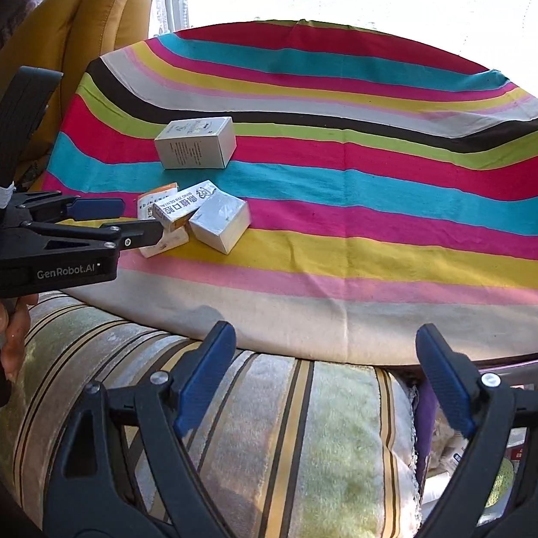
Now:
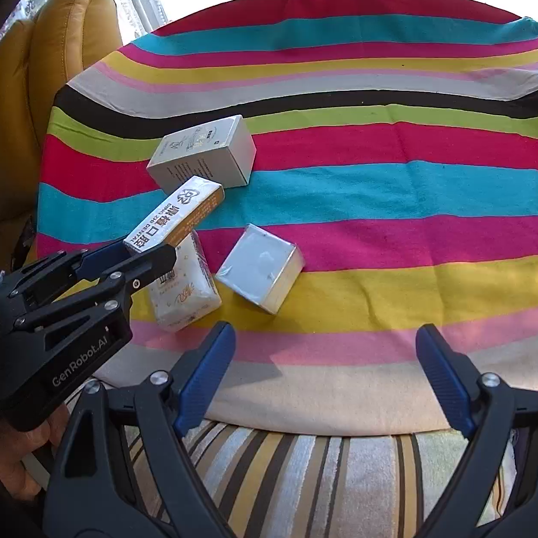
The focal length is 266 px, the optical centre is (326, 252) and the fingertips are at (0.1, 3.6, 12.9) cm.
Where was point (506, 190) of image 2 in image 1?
[422, 199]
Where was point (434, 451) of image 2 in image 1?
[326, 372]
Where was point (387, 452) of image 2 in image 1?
[286, 363]
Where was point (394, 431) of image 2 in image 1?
[297, 350]
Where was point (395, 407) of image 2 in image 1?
[299, 329]
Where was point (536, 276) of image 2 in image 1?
[436, 261]
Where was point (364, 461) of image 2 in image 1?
[266, 364]
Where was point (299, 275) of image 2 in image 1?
[247, 230]
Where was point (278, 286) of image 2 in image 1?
[229, 231]
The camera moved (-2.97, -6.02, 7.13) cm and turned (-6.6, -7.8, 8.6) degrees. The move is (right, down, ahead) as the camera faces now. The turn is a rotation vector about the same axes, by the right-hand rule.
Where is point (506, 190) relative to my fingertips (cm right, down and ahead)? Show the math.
In image 1: (422, 199)
Lens distortion: too large to triangulate
Estimated depth ≈ 21.4 cm
Right of the camera ≈ 17.8 cm
Down from the camera ≈ -6.1 cm
Offset = (right, down, depth) - fingertips = (17.8, -6.1, 21.4) - (0.1, 3.6, 12.9) = (17.7, -9.7, 8.5) cm
Between the fingers? no
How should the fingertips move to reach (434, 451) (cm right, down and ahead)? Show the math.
In image 1: (326, 372)
Lens distortion: too large to triangulate
Estimated depth ≈ 11.9 cm
Right of the camera ≈ 6.6 cm
Down from the camera ≈ 12.3 cm
Offset = (right, down, depth) - fingertips = (6.6, 12.3, 11.9) - (0.1, 3.6, 12.9) = (6.5, 8.7, -1.0) cm
Between the fingers? no
